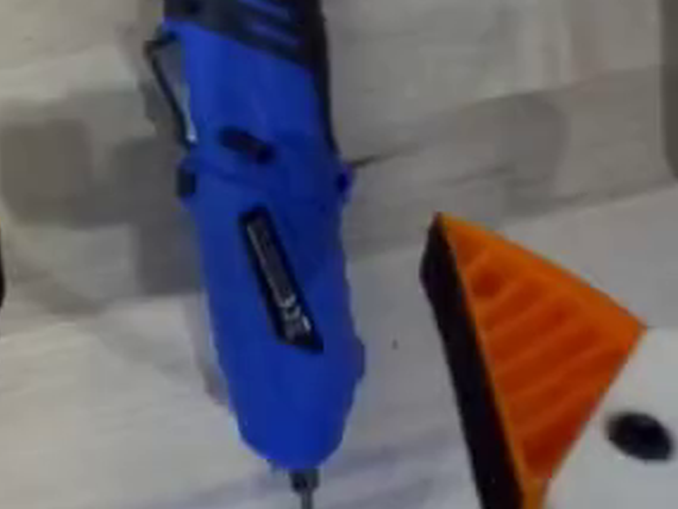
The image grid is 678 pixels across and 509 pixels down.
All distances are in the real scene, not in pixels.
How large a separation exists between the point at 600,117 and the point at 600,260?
5.4cm

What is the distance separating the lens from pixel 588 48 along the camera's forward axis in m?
0.316

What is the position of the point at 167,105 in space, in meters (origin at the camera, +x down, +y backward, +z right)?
(-0.051, -0.289, -0.058)

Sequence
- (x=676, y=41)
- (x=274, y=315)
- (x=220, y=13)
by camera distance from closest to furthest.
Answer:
(x=220, y=13) → (x=274, y=315) → (x=676, y=41)

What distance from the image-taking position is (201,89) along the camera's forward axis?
0.256 m

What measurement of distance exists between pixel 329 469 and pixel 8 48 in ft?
0.648

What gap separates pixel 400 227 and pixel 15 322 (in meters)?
0.143

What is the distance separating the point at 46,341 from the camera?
0.998ft

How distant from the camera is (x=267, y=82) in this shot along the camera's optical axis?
255mm

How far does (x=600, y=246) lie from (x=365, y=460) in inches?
4.71

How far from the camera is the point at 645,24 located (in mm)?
318

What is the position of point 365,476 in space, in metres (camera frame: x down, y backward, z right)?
(0.087, -0.350, 0.009)

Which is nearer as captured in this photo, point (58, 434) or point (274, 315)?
point (274, 315)

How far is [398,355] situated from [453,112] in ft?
0.304

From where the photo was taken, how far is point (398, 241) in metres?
0.322

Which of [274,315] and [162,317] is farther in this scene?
[162,317]

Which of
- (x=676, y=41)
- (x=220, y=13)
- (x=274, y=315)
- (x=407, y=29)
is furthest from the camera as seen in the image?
(x=676, y=41)

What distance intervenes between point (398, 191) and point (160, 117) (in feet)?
0.291

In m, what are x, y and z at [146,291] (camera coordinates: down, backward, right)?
(0.013, -0.307, -0.069)

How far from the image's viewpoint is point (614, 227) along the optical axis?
33.9 centimetres

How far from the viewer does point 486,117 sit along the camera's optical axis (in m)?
0.316

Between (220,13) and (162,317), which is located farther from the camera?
(162,317)

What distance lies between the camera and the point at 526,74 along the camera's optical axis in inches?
12.37
